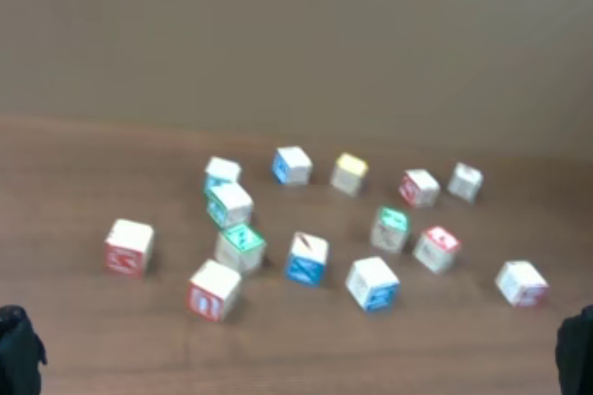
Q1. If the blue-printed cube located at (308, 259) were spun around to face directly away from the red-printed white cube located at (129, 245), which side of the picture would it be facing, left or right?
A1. Right

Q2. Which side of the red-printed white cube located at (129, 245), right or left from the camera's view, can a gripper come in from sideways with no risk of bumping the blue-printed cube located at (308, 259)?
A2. Left

